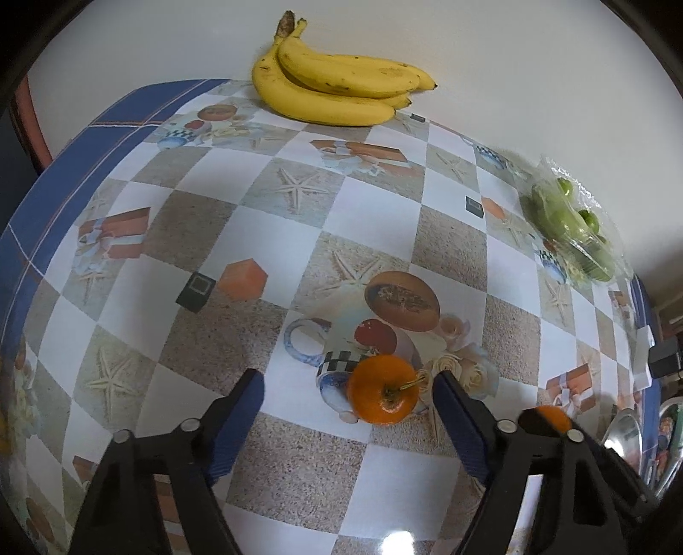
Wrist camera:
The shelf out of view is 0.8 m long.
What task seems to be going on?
The gripper seems to be reaching to pick up an orange fruit from the table.
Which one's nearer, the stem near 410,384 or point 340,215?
The stem near 410,384.
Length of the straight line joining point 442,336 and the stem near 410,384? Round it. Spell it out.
Six centimetres.
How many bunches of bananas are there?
One
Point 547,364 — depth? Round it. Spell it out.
Seventeen centimetres.
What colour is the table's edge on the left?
Blue
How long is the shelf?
0.8 m
